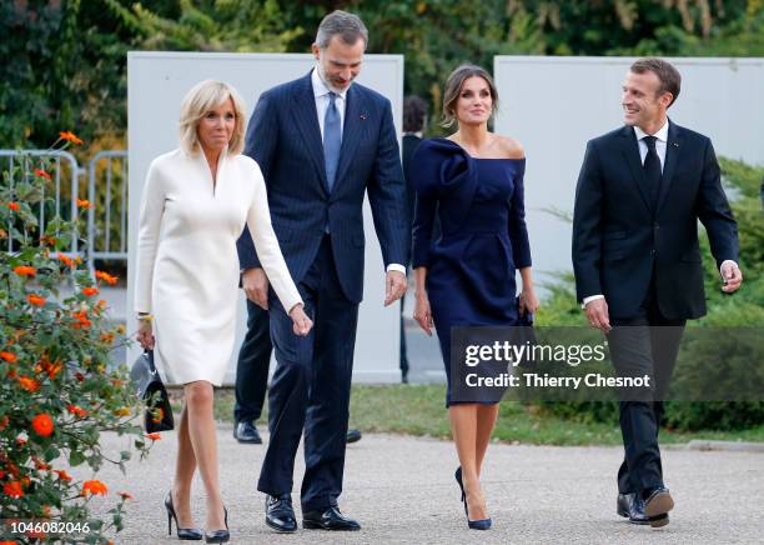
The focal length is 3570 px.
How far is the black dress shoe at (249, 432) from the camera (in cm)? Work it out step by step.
Edge pixels: (233, 433), (259, 433)
Actual span parallel to the image plane ≈ 14.8 cm
Apparent span = 259 − 233 = 26 px
Depth = focal length × actual span / apparent span = 3570 × 14.8 / 26 = 2032.2 cm
